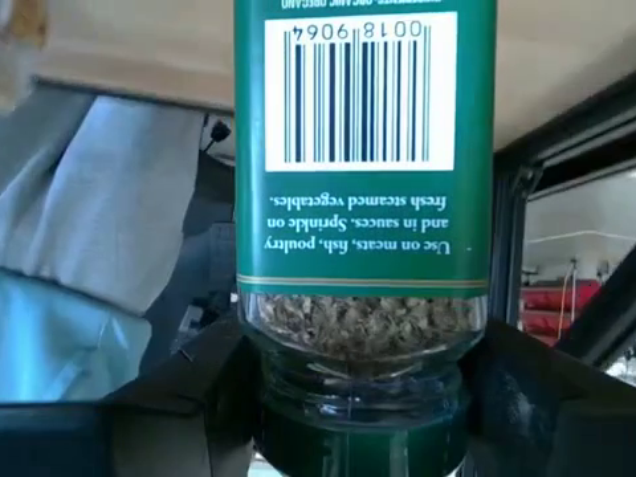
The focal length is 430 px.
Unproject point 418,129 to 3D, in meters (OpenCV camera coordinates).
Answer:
(0.015, -0.017, 0.065)

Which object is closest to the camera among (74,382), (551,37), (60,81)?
(551,37)

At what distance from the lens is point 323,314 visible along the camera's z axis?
6.9 centimetres

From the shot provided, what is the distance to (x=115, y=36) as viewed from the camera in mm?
247

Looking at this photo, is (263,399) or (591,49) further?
(591,49)

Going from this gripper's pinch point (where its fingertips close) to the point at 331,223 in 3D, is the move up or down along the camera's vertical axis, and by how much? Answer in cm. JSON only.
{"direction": "up", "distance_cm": 2.1}

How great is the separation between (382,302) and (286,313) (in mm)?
16

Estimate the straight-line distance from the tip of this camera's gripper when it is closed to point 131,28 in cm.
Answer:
21.9

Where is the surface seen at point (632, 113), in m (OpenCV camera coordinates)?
(0.177, -0.070, 0.241)

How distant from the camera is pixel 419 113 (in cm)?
6.5

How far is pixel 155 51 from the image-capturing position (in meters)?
0.259

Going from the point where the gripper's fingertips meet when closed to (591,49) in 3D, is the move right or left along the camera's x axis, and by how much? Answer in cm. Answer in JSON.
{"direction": "right", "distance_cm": 12.5}

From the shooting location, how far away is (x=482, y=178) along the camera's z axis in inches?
2.65

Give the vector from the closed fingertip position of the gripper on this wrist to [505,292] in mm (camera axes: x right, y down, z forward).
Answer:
(138, 23, 228)

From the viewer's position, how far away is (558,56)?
0.218 metres

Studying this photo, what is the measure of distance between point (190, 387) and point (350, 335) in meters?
0.026

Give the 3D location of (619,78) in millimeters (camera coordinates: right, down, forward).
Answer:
(163, -86, 231)

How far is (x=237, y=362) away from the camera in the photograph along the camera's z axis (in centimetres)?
7.3

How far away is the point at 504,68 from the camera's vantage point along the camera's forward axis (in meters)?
0.234

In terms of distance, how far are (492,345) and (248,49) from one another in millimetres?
65

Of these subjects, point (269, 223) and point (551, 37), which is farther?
point (551, 37)

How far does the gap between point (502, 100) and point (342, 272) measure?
248 mm

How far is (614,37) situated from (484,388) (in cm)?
20.4

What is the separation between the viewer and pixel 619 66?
221 mm

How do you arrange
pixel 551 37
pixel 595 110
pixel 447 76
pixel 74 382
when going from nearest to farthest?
pixel 447 76
pixel 551 37
pixel 595 110
pixel 74 382

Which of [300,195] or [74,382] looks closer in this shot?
[300,195]
